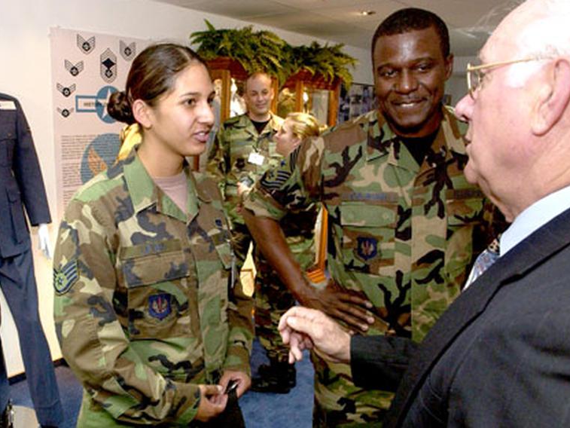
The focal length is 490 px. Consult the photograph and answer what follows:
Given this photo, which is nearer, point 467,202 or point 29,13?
point 467,202

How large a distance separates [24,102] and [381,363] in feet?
9.36

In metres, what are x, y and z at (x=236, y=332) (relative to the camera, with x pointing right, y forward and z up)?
(-0.16, 1.61, -0.39)

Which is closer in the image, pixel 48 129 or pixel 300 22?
pixel 48 129

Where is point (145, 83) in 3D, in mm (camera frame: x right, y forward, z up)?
(-416, 1435, 390)

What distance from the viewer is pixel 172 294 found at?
1366 mm

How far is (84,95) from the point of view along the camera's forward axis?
332 cm

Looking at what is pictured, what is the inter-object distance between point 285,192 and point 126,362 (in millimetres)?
782

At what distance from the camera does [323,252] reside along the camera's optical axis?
5.65 metres

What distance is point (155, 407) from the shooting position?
1291mm

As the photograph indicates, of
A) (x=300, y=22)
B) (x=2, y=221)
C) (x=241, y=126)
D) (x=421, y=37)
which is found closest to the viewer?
(x=421, y=37)

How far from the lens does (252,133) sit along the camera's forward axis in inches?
152

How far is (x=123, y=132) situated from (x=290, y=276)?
1528mm

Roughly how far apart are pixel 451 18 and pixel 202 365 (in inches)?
157

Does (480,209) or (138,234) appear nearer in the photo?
(138,234)

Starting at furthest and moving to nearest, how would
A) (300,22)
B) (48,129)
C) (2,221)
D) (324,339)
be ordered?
(300,22), (48,129), (2,221), (324,339)

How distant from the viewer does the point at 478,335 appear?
606 millimetres

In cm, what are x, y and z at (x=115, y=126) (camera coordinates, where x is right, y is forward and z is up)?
(-126, 357, 65)

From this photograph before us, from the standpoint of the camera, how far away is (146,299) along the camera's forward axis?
1.34 meters

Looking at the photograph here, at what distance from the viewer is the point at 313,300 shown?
165 cm

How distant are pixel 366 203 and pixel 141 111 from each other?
767 millimetres

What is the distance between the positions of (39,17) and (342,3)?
2.20 meters

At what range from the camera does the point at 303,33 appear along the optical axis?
534 centimetres
